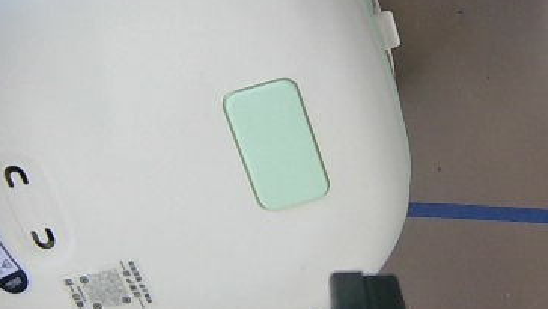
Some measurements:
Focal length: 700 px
40 mm wide hole, the button pass or not
Answer yes or no. -> Yes
Along its longest axis, how long is the button? Give it in mm. Leave out the unit. -> 45
At what distance from the camera does the button appear? Give it in mm. Leave out the unit. -> 233
